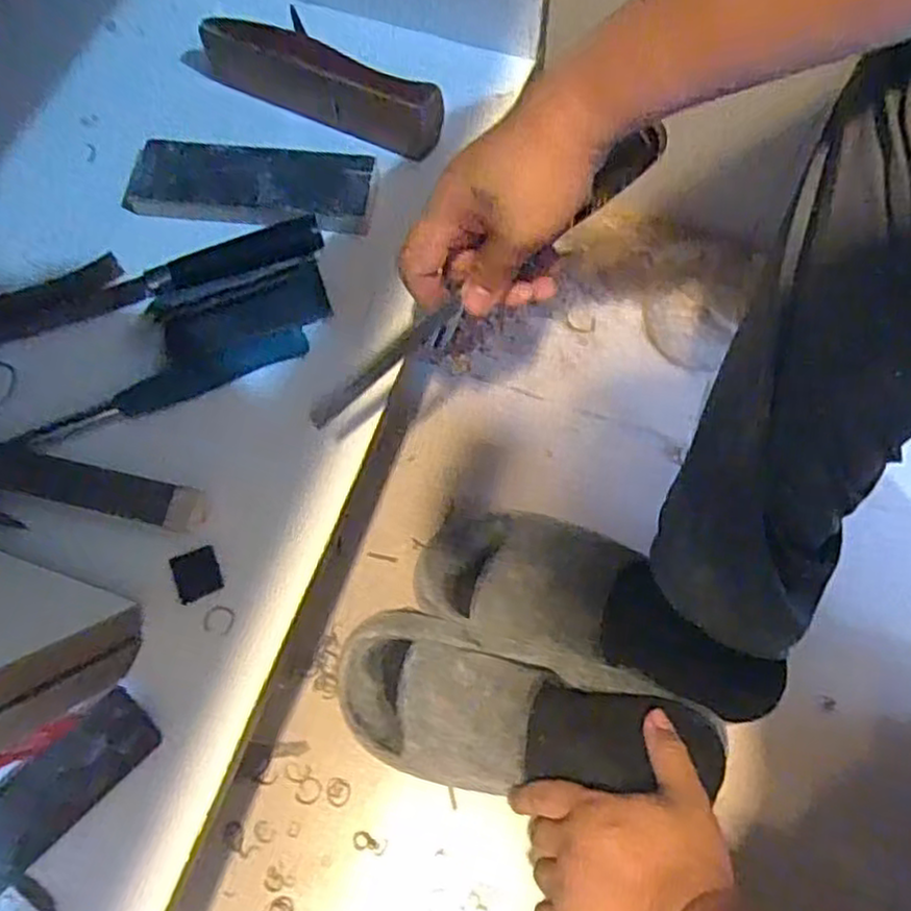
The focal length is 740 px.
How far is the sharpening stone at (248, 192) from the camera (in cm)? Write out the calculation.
Opposite edges: (129, 176), (372, 197)
Physical size: about 18.2 cm
Apparent size = sqrt((372 - 129)^2 + (197 - 176)^2) = 244 px
Distance from the camera = focal length * physical size / apparent size = 740 * 18.2 / 244 = 55.2 cm
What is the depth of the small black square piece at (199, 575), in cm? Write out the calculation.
Opposite edges: (188, 551), (205, 597)
Physical size: about 3.0 cm
Apparent size = sqrt((205 - 188)^2 + (597 - 551)^2) = 49 px
Distance from the camera = focal length * physical size / apparent size = 740 * 3.0 / 49 = 45.3 cm
